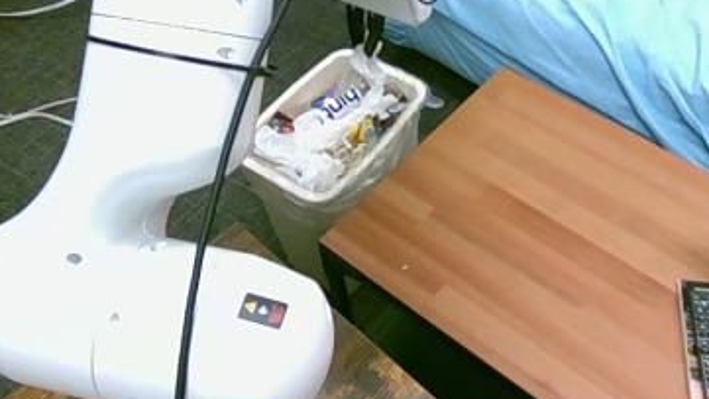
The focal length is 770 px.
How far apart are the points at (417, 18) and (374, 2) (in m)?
0.073
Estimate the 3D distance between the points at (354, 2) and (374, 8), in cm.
3.5
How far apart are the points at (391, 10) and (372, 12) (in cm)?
4.3
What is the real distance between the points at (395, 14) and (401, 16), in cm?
1.0
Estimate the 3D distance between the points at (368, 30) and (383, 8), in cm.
5.9
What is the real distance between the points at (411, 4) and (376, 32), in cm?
10.1
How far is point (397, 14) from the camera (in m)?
1.111
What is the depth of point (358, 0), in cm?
113.5
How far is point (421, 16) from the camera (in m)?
1.098
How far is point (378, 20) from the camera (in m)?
1.148
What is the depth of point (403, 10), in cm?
110.2
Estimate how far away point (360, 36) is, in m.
1.181
